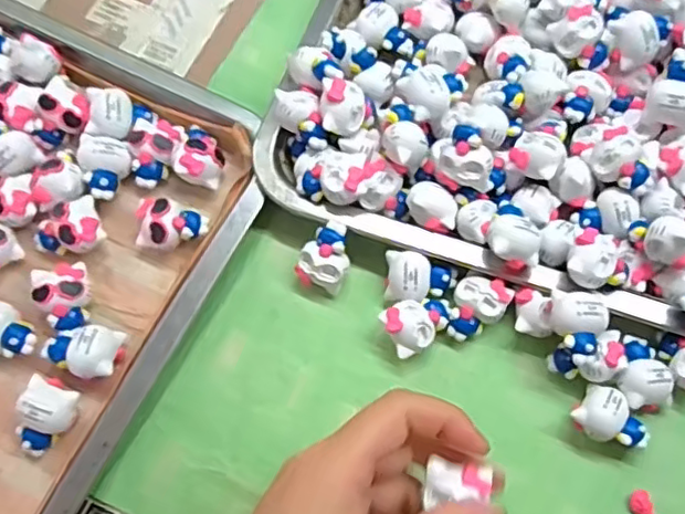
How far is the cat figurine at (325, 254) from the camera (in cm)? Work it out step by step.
Edges: (339, 223), (313, 287)
Physical span ≈ 3.4 cm
Apparent span = √((339 − 313)² + (287 − 223)²) = 69 px
Focal length ≈ 660 px
Distance from the camera = focal length × physical span ÷ apparent span = 660 × 3.4 ÷ 69 = 32.5 cm
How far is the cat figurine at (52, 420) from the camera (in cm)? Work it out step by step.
Edges: (64, 383), (21, 449)
Physical span ≈ 3.6 cm
Apparent span = √((64 − 21)² + (449 − 383)²) = 79 px
Distance from the camera = focal length × physical span ÷ apparent span = 660 × 3.6 ÷ 79 = 30.1 cm
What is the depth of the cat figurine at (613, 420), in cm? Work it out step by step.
Edges: (573, 425), (645, 425)
Physical span ≈ 3.3 cm
Apparent span = 645 − 573 = 72 px
Distance from the camera = focal length × physical span ÷ apparent span = 660 × 3.3 ÷ 72 = 30.2 cm
